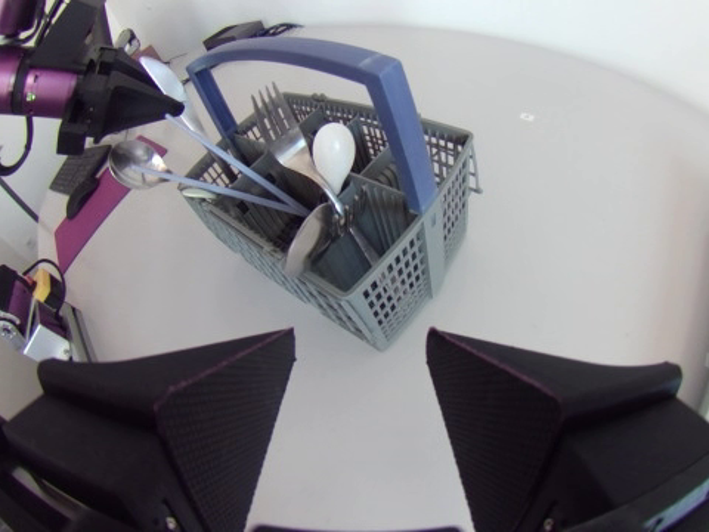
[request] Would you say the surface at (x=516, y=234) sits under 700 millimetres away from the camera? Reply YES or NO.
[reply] YES
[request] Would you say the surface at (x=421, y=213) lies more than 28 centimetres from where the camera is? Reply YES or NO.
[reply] NO
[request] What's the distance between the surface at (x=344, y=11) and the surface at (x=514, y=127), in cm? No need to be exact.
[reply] 64 centimetres
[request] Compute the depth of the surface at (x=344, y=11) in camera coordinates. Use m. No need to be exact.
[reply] The depth is 0.70 metres.
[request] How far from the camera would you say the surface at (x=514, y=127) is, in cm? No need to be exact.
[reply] Close to 37 centimetres.
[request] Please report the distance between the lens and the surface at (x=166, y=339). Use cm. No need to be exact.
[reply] It's 34 centimetres away.
